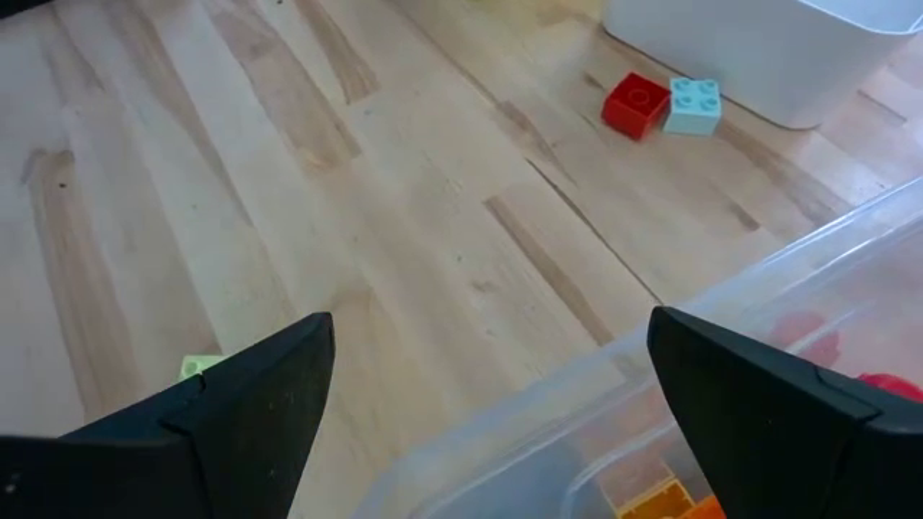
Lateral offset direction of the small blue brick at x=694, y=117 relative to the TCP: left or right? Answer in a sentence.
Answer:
To center on the small blue brick at x=694, y=117, the arm must translate right.
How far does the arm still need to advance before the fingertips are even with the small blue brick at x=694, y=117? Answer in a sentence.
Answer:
Ignoring sideways offset, the small blue brick at x=694, y=117 is ahead of the fingertips along the gripper's pointing direction by 22.3 cm.
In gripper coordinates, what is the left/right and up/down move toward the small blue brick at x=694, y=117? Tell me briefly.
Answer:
It's 14.2 cm to the right and 3.4 cm up.
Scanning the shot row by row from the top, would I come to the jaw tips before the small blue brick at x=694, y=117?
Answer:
No.
